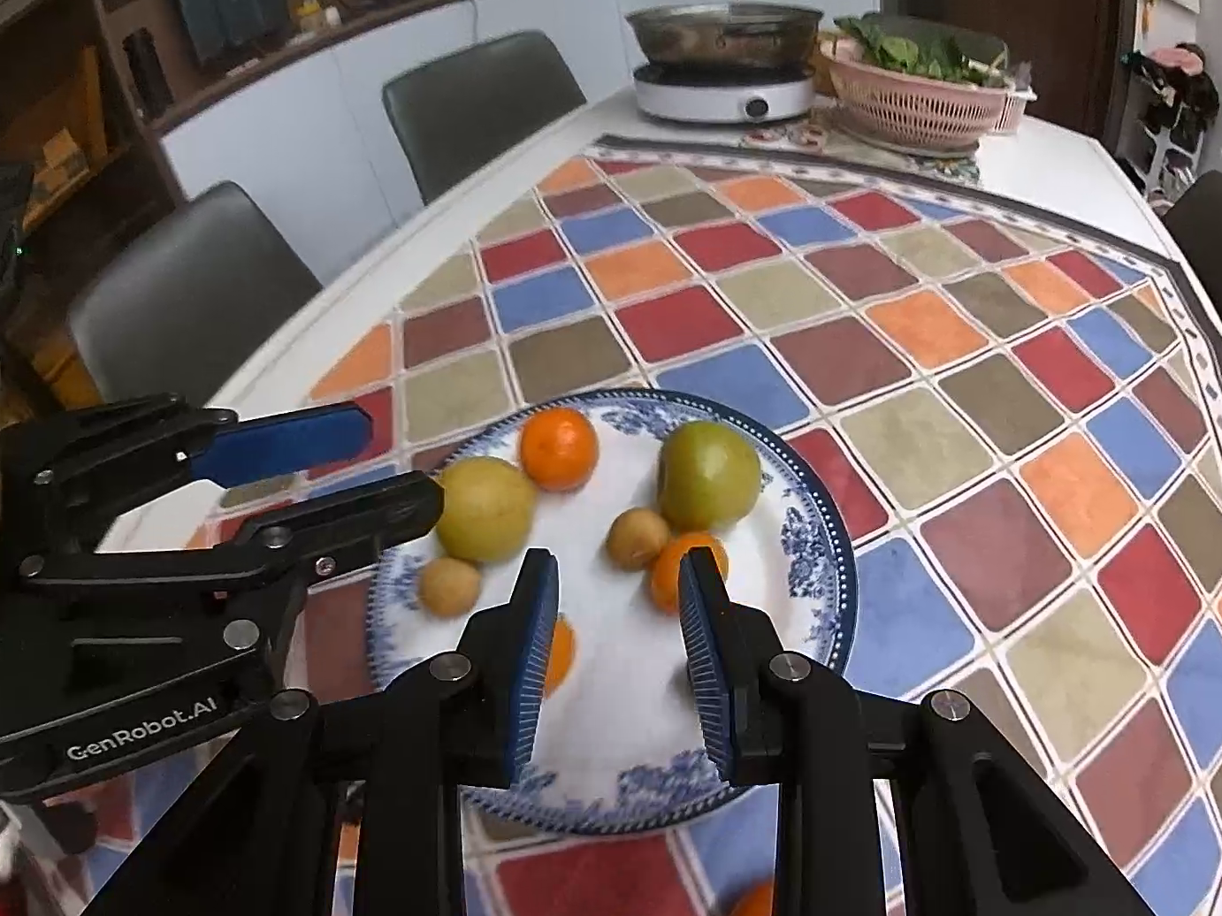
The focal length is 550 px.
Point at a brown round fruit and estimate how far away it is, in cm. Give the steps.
Location: (641, 533)
Edges: (614, 564), (656, 512)
Apparent span = sqrt((656 - 614)^2 + (564 - 512)^2) = 67 px
Real span: about 2.9 cm
Depth = focal length * real span / apparent span = 550 * 2.9 / 67 = 23.8 cm
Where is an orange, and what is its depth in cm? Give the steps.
Location: (557, 441)
Edges: (558, 408), (558, 491)
Apparent span = 491 - 408 = 83 px
Real span: about 3.9 cm
Depth = focal length * real span / apparent span = 550 * 3.9 / 83 = 25.8 cm
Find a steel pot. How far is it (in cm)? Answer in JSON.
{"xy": [680, 34], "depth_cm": 53.2}
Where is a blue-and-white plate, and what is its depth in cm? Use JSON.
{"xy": [621, 760], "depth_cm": 17.6}
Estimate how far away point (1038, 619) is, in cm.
18.2
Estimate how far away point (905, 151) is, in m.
0.52
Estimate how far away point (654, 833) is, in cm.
15.9
